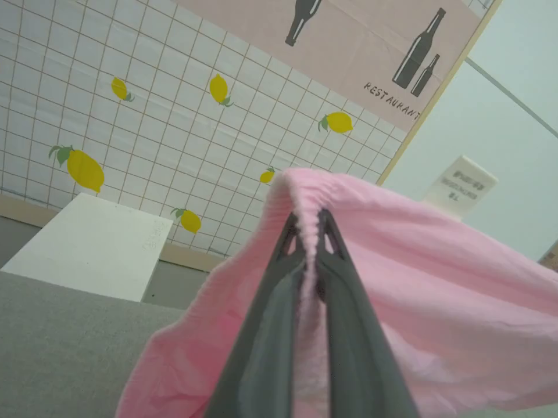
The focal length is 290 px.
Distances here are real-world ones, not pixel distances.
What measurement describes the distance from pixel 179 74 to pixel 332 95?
1.090 feet

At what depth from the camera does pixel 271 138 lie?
26.69 inches

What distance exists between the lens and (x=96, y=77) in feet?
1.894

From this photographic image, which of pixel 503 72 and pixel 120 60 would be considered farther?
pixel 503 72

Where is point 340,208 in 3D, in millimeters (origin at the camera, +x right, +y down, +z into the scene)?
(30, -1, 140)

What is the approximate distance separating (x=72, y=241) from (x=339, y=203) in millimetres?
628

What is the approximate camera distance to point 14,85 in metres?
0.569

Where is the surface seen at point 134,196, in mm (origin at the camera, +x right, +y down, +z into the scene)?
(-351, -31, 718)

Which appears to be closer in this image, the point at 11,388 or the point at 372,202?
the point at 372,202

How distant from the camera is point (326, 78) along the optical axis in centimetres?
62.4

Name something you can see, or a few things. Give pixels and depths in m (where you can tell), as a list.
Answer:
- garment (439, 291)
- white table (90, 247): 0.592 m

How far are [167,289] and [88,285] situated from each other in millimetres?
262

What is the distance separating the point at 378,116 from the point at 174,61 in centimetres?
46.9

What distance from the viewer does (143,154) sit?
668mm

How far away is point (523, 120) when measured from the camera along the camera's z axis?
91.0cm

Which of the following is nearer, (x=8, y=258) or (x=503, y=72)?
(x=8, y=258)

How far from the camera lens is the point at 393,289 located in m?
0.155

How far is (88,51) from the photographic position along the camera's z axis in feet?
1.815
